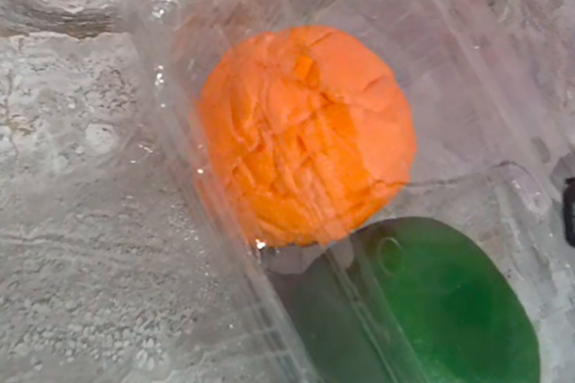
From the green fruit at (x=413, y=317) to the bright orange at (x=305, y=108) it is 5.9 centimeters.
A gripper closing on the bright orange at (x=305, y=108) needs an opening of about 6.0 centimeters.
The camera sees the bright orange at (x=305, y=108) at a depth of 16.6 centimeters.
